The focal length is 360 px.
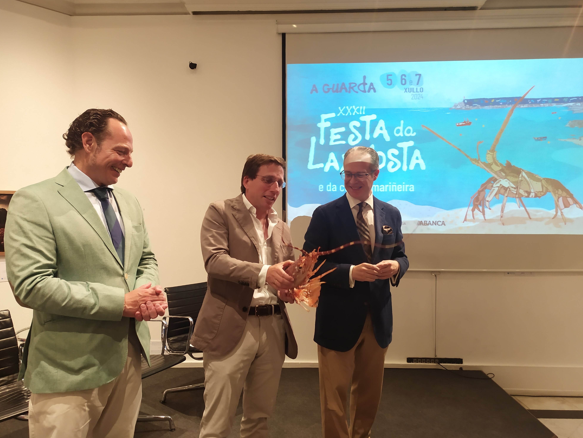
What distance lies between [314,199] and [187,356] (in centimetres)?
214

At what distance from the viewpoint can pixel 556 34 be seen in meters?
3.71

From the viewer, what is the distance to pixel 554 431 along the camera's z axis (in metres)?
2.93

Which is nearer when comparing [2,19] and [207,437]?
[207,437]

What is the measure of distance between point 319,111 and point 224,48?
4.08 ft

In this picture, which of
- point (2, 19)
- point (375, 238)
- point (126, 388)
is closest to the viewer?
point (126, 388)

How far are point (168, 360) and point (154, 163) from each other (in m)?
2.13

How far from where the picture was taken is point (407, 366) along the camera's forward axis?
3.83 m

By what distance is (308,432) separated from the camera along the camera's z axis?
2693 mm

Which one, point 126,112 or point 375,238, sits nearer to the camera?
point 375,238

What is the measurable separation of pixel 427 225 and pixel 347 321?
2.03m

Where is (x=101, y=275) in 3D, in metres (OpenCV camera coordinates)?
(-0.75, 0.22, 1.42)

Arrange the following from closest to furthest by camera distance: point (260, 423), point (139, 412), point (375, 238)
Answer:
1. point (260, 423)
2. point (375, 238)
3. point (139, 412)

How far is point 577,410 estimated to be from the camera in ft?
11.0

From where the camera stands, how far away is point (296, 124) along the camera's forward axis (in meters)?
3.84

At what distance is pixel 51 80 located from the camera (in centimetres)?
379

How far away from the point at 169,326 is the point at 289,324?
5.71 feet

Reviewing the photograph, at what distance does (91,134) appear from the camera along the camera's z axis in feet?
4.80

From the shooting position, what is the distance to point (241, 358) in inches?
70.6

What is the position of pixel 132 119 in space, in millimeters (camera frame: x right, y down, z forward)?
(-1739, -1092, 3967)

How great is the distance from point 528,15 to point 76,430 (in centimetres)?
489

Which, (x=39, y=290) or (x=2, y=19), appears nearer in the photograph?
(x=39, y=290)

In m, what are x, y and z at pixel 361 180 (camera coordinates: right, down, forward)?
(0.43, -0.23, 2.20)
